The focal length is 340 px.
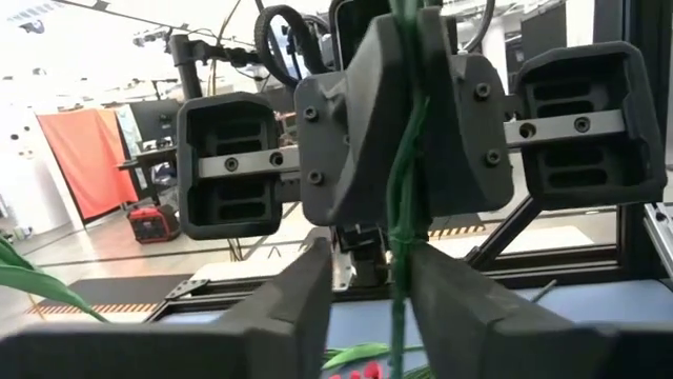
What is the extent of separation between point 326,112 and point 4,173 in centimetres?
590.9

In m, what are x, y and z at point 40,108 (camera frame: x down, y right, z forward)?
(-1.044, -3.735, 4.206)

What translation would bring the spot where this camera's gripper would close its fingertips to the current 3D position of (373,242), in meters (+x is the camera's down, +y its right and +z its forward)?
(0.057, 0.042, 0.407)

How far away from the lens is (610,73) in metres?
0.137

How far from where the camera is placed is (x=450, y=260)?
8.7cm

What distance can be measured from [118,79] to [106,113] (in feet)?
1.603

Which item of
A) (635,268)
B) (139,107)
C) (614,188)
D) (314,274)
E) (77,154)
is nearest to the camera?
(314,274)

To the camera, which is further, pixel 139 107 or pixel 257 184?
pixel 139 107

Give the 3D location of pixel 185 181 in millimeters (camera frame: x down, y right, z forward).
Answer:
(-5, -66, 145)

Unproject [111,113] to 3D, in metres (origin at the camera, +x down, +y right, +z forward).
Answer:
(-1.045, -2.996, 4.441)

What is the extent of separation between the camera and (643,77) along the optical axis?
12.7 centimetres

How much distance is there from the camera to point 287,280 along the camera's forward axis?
7.5 cm

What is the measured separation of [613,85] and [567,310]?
372mm

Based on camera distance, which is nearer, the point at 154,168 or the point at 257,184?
the point at 257,184

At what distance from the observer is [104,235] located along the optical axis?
4.408 meters

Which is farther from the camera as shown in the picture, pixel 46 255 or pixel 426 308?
pixel 46 255

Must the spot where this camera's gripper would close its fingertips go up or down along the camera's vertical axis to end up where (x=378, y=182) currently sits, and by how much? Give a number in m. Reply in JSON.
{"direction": "up", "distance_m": 0.022}

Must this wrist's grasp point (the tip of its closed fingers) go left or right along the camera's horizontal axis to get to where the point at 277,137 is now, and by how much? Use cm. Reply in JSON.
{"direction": "left", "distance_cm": 3.9}

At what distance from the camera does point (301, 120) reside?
12.6 cm

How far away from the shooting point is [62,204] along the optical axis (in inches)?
183.90

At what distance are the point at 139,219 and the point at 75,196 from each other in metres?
1.557

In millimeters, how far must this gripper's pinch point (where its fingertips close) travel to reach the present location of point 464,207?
33

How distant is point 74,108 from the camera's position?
4.282m

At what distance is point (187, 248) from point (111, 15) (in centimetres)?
237.0

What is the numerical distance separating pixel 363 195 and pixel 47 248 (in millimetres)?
5688

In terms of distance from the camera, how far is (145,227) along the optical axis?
3718 millimetres

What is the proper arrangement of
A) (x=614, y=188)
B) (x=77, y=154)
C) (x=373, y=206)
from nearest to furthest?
(x=373, y=206) < (x=614, y=188) < (x=77, y=154)
